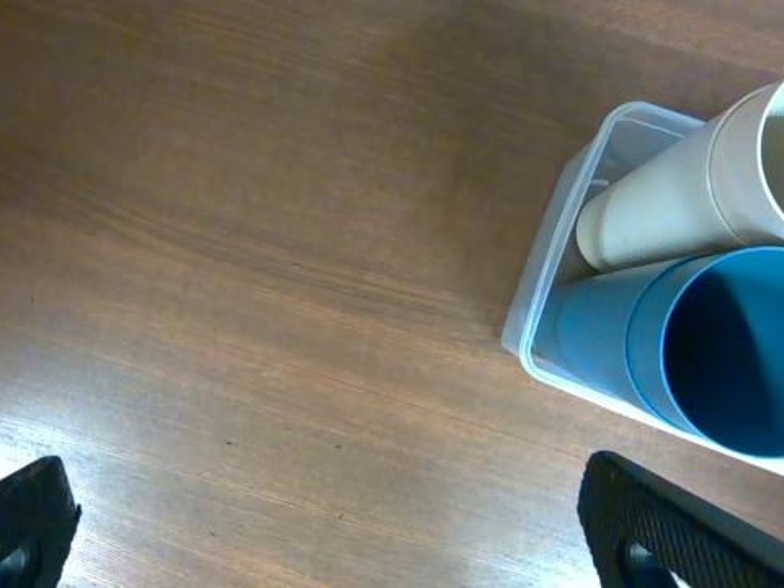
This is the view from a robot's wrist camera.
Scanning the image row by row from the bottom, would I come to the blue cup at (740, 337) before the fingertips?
no
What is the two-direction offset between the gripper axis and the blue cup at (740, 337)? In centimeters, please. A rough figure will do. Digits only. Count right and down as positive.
[22, 7]
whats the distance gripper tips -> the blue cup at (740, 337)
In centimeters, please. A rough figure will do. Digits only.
29
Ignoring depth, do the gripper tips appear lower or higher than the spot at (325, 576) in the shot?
higher
